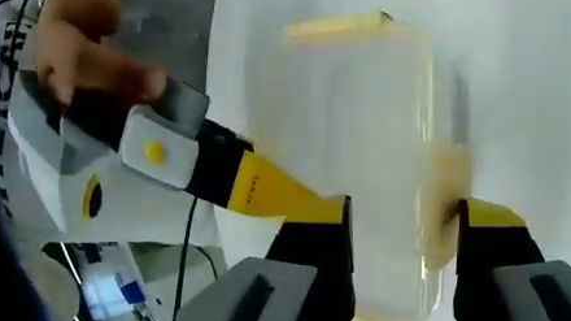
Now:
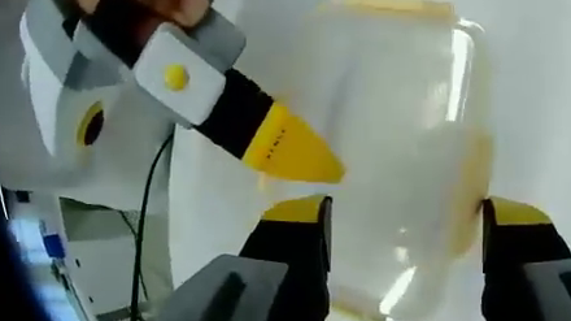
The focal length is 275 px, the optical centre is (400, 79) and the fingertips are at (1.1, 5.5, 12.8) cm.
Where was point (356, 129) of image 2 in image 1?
[337, 152]
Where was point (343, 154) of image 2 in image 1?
[325, 182]
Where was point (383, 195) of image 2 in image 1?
[371, 210]
